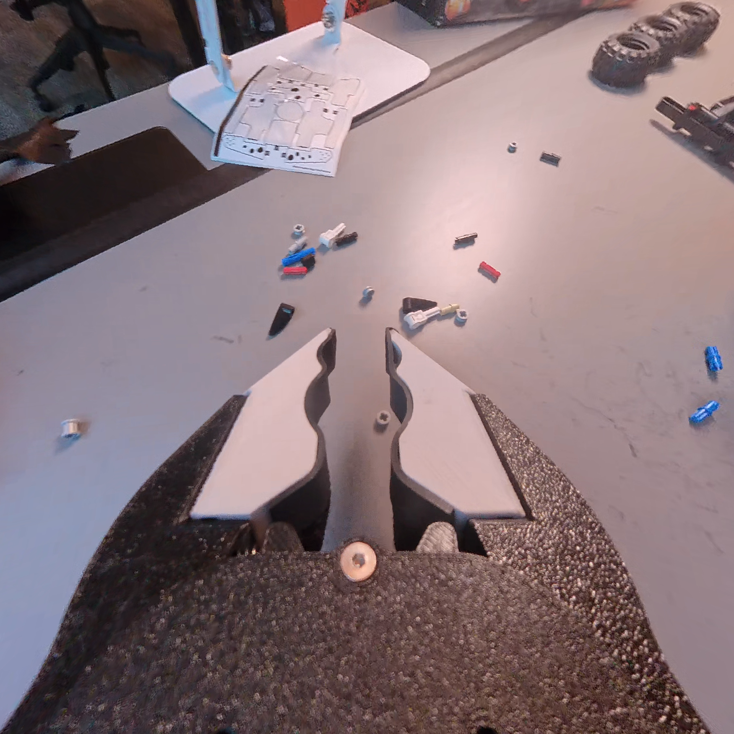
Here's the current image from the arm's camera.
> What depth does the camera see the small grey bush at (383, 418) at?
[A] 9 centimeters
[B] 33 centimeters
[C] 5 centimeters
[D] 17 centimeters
[D]
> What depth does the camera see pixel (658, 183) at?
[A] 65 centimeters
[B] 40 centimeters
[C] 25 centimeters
[C]
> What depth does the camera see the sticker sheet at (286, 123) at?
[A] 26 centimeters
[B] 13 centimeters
[A]
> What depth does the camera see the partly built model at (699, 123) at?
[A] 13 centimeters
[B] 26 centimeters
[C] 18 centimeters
[B]
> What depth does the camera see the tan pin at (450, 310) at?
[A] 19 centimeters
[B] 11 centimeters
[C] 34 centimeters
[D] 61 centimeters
[A]
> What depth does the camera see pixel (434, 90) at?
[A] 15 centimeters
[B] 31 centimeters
[B]
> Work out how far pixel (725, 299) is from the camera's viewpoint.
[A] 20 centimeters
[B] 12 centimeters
[A]
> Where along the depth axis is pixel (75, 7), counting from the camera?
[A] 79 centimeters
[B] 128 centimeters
[B]
